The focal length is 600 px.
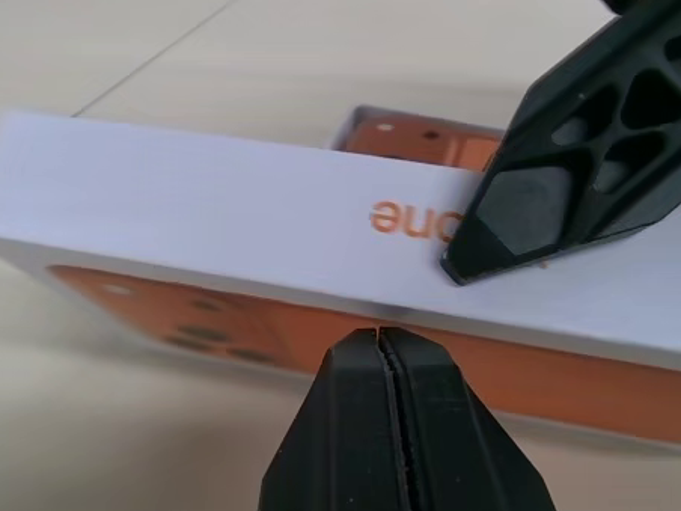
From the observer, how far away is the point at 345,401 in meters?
0.07

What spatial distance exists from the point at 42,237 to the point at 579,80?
0.09 m

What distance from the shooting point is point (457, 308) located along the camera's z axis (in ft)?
0.32

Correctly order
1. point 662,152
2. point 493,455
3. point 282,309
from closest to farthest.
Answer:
point 493,455, point 662,152, point 282,309

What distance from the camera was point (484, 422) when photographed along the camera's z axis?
0.227ft

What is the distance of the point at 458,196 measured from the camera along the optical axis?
0.10 metres

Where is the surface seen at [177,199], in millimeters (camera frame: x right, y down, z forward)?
(-29, -10, 106)

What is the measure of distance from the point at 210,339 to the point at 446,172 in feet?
0.27

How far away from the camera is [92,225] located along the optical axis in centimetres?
10.6

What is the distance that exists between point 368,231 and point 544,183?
0.095 ft

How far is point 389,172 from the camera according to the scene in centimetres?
10.5

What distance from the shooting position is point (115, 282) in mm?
120

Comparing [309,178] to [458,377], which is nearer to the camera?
[458,377]

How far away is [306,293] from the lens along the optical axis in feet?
0.33

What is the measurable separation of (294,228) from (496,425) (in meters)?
0.05

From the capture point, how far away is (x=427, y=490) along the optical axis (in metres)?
0.06

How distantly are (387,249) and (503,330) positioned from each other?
0.077 ft

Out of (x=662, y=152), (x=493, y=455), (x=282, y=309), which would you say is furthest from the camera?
(x=282, y=309)

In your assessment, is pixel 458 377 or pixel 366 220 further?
pixel 366 220

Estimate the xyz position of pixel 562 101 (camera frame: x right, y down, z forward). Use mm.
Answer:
(34, -24, 94)

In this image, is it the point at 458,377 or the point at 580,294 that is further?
the point at 580,294

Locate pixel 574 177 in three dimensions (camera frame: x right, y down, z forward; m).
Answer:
(0.036, -0.012, 0.094)

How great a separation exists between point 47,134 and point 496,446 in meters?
0.10
